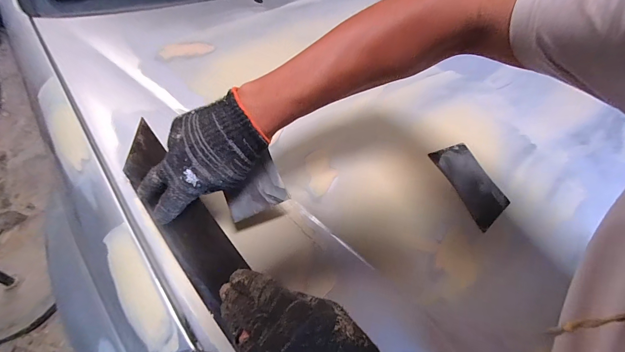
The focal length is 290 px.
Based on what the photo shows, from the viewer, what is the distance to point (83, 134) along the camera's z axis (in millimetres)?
426

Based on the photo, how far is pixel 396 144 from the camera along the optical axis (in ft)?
1.509

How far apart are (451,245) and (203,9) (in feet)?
2.182

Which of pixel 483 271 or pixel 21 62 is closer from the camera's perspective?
pixel 483 271

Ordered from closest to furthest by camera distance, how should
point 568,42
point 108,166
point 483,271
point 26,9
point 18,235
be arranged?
point 568,42, point 483,271, point 108,166, point 26,9, point 18,235

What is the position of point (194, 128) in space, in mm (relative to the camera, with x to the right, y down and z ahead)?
(-114, -45, 276)

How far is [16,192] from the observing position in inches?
57.50

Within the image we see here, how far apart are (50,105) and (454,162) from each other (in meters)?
0.640

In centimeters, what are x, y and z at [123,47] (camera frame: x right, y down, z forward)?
(-33.9, -23.0, 51.6)

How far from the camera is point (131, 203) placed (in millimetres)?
373

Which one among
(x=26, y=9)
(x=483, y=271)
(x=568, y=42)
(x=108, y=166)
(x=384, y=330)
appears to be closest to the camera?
(x=568, y=42)

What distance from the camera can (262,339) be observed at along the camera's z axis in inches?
8.34

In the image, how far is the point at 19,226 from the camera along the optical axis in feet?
4.360

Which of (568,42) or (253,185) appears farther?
(253,185)

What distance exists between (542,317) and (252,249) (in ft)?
1.168

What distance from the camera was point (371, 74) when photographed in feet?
0.938

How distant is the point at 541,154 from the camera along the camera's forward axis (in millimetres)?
464

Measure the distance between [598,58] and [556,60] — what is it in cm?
2.4

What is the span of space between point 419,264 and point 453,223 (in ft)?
0.252

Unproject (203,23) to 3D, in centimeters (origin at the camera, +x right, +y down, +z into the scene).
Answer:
(-22.2, -31.1, 58.7)

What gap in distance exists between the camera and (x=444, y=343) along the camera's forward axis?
32.4 centimetres

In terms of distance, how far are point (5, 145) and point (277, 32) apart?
1.863 metres

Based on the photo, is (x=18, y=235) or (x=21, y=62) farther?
(x=18, y=235)
